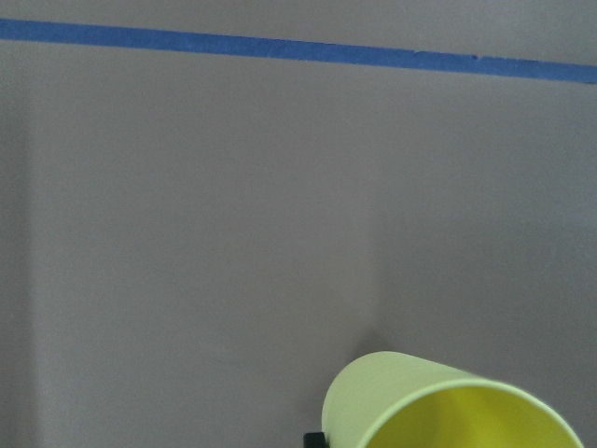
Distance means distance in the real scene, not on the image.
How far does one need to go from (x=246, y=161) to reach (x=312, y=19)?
0.08 m

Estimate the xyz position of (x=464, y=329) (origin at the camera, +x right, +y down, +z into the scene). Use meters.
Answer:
(0.082, 0.051, 0.215)

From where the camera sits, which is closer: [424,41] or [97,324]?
[97,324]

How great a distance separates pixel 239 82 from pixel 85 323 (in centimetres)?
13.4

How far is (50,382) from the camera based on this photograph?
0.20 meters

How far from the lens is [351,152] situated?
214mm

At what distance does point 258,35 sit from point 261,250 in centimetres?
10.6

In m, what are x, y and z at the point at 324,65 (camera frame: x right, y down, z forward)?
(0.012, -0.080, 0.215)

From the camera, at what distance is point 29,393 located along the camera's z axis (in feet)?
0.64

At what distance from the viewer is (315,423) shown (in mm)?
205

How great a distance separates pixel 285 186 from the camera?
0.21 meters

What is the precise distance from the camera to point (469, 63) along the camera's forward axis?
22.3cm

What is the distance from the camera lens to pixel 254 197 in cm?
20.9

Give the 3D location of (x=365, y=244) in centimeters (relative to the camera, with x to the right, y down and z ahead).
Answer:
(3.2, 0.9, 21.3)

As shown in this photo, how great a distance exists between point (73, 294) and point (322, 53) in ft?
0.54

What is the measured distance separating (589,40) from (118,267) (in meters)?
0.27

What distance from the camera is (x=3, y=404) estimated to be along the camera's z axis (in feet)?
0.63

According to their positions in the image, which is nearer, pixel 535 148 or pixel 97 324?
pixel 97 324

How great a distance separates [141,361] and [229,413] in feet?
0.15

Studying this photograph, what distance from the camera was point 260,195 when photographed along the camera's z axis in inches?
8.23
